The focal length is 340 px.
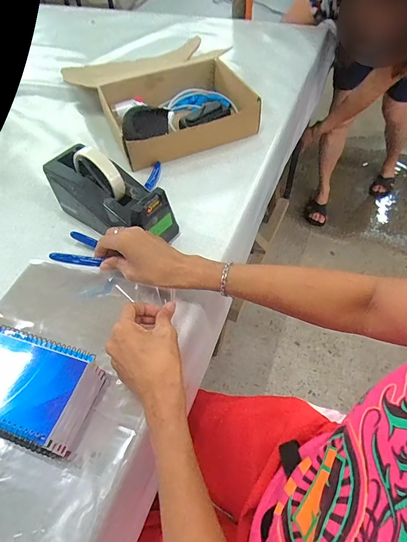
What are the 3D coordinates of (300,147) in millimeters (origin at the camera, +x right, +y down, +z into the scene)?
(372, -477, 1318)

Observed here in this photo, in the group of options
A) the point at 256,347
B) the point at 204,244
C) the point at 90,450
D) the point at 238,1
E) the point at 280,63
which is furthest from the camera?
the point at 256,347

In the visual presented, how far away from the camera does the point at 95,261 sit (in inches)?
18.19

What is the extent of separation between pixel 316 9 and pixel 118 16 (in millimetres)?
581

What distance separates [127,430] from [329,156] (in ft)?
4.633

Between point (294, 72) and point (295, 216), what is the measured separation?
2.680 feet

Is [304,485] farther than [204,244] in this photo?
No

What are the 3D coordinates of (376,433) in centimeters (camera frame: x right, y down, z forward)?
(12.1, 11.5, 24.0)

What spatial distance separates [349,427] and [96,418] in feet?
0.856

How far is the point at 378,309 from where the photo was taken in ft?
1.175

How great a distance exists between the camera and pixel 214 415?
1.827 feet

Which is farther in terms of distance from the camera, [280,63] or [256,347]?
[256,347]

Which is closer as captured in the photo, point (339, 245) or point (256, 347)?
point (256, 347)

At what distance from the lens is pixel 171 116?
2.189 ft

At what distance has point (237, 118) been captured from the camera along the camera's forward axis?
0.632 metres

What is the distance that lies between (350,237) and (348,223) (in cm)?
8.8

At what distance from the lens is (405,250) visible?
1440mm

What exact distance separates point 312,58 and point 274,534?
0.993 metres

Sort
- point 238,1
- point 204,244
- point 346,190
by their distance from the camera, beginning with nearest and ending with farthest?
1. point 204,244
2. point 238,1
3. point 346,190

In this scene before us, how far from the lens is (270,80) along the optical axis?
795 millimetres

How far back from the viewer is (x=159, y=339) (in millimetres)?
357

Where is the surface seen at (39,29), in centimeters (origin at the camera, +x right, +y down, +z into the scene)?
(-54.1, -79.5, 112.5)

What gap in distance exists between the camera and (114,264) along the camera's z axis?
0.460m
